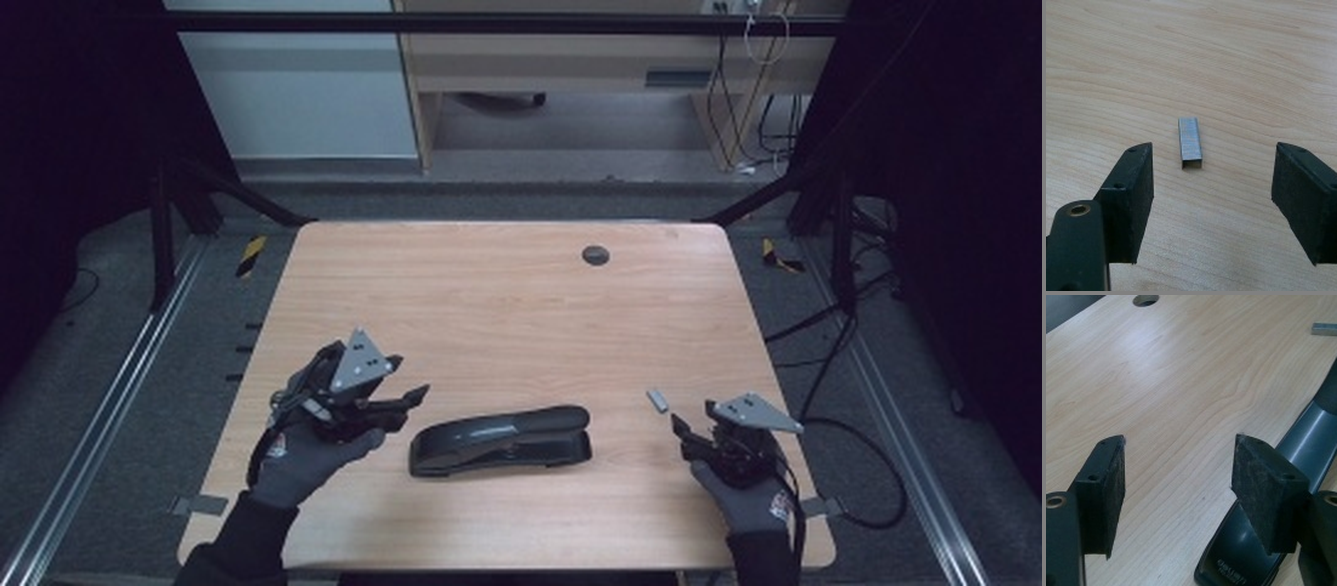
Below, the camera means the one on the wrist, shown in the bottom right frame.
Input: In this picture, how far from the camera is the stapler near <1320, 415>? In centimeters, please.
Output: 20.0 cm
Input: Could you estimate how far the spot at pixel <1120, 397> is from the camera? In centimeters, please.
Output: 34.0 cm
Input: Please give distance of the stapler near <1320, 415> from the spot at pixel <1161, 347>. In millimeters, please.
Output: 263 mm
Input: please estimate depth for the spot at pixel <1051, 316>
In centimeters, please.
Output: 156.8 cm
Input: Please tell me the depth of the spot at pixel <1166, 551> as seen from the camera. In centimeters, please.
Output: 23.3 cm
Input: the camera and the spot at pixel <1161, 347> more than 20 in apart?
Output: no
